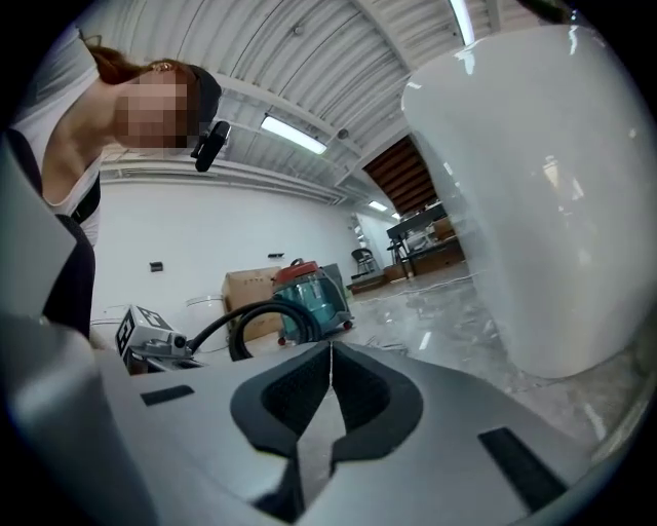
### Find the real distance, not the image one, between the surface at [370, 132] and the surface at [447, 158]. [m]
3.42 m

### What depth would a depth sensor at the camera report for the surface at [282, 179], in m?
2.79 m

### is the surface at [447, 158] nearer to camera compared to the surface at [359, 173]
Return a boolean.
true

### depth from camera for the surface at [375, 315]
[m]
0.90 m

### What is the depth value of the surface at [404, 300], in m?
1.02 m

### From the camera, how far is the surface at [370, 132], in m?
2.49 m

